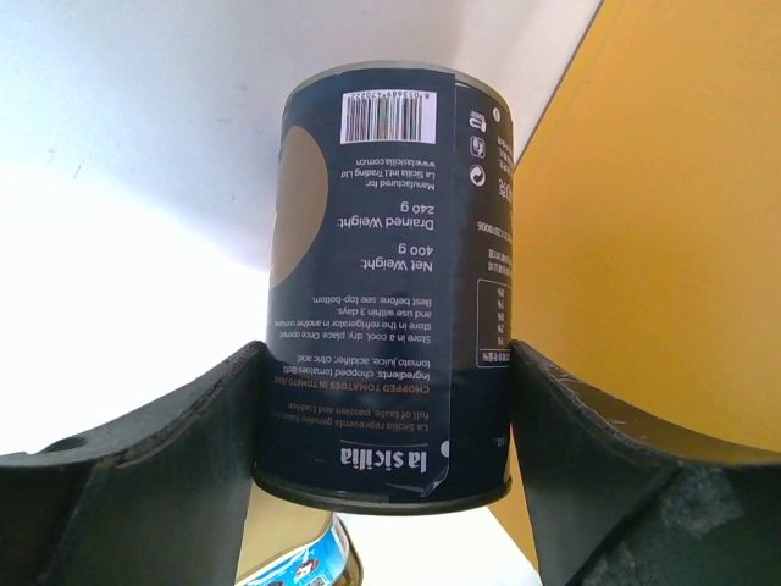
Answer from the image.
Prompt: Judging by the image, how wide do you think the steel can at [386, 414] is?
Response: 6.4 cm

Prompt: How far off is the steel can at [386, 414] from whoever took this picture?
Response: 10.7 cm

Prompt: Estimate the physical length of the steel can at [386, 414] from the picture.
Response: 10.9 cm

